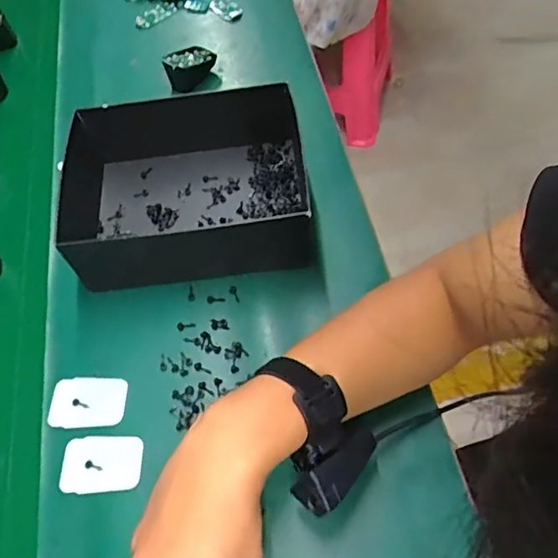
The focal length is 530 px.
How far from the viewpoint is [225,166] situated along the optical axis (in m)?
0.611

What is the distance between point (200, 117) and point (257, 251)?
0.597 feet

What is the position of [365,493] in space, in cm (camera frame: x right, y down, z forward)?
(7.1, 17.6, 43.4)

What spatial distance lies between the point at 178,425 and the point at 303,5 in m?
1.098

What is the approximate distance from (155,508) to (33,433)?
219 mm

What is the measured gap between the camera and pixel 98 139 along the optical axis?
586mm

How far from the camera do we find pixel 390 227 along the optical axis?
154.5cm

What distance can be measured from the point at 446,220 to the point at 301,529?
1.366 m

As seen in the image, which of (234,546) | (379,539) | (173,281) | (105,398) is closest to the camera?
(234,546)

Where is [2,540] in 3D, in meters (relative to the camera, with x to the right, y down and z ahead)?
(-0.233, 0.221, 0.445)

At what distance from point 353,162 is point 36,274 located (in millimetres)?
1069

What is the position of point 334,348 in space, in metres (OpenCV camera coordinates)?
(0.042, 0.053, 0.402)

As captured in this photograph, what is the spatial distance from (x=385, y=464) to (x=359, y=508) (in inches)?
1.64

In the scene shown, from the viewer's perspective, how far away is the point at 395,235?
1.550 m

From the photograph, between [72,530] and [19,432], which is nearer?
[72,530]

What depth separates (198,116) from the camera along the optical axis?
58.3 cm

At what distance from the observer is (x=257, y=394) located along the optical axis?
0.354 m

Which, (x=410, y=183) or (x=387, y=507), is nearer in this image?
(x=387, y=507)

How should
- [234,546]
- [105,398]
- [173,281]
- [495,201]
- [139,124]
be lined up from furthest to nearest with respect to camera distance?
[495,201] > [139,124] > [173,281] > [105,398] > [234,546]

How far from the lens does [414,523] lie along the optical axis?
42.8 centimetres

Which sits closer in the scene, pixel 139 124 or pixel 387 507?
pixel 387 507

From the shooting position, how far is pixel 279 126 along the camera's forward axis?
598 millimetres

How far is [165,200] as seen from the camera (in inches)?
23.16
